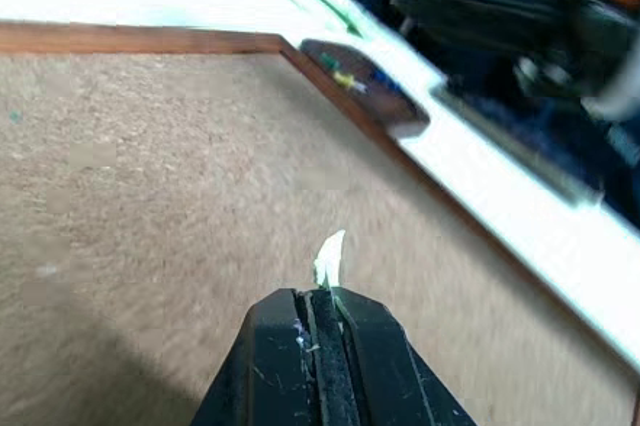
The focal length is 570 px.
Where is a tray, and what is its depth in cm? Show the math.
Pixel: (369, 71)
Opposite edges: (321, 41), (419, 134)
Apparent size = sqrt((419 - 321)^2 + (134 - 41)^2) = 135 px
True size ≈ 9.7 cm
Depth = focal length * true size / apparent size = 570 * 9.7 / 135 = 41.0 cm
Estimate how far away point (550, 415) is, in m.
0.228
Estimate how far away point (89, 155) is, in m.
0.193
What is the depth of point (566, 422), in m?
0.231
